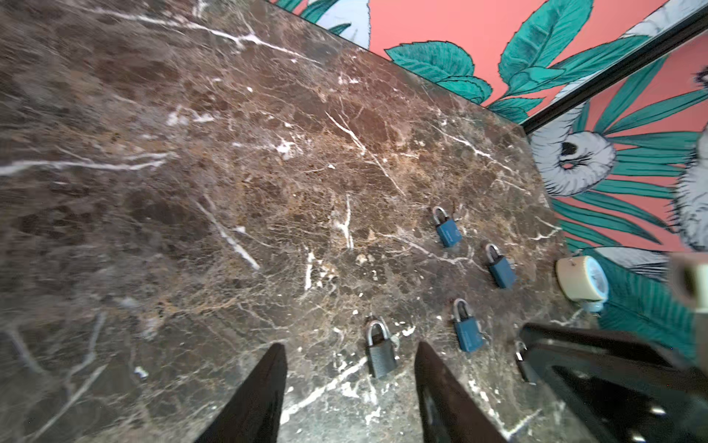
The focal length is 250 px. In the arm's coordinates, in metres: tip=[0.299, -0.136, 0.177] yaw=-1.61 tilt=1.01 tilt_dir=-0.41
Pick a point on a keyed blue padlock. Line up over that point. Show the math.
Keyed blue padlock: pixel (500, 268)
Where the gripper would land: (251, 347)
Error right in the image ≈ 0.385 m
Error up in the image ≈ 0.105 m
Image right, in the arm's axes = (cos(yaw), sin(yaw)) = (cos(-1.61), sin(-1.61)) = (-0.039, -0.999)
Image up, in the arm's axes = (-sin(yaw), cos(yaw)) = (0.999, -0.039)
Move = error right × image right + error up × image up = 0.385 × (-0.039, -0.999) + 0.105 × (0.999, -0.039) = (0.090, -0.389) m
Goal = tip + move = (0.299, -0.136) + (0.090, -0.389) = (0.389, -0.525) m
Distance to move = √(0.090² + (-0.389)²) = 0.399 m
Lined up before the move (within 0.02 m)? 0.399 ≥ 0.02, so no
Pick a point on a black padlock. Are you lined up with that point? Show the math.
Black padlock: pixel (382, 357)
Where the gripper would land: (251, 347)
Error right in the image ≈ 0.135 m
Error up in the image ≈ -0.012 m
Image right, in the arm's axes = (cos(yaw), sin(yaw)) = (cos(-1.61), sin(-1.61)) = (-0.039, -0.999)
Image up, in the arm's axes = (-sin(yaw), cos(yaw)) = (0.999, -0.039)
Move = error right × image right + error up × image up = 0.135 × (-0.039, -0.999) + (-0.012) × (0.999, -0.039) = (-0.017, -0.134) m
Goal = tip + move = (0.299, -0.136) + (-0.017, -0.134) = (0.282, -0.270) m
Distance to move = √((-0.017)² + (-0.134)²) = 0.135 m
Lined up (within 0.02 m)? 0.135 ≥ 0.02, so no
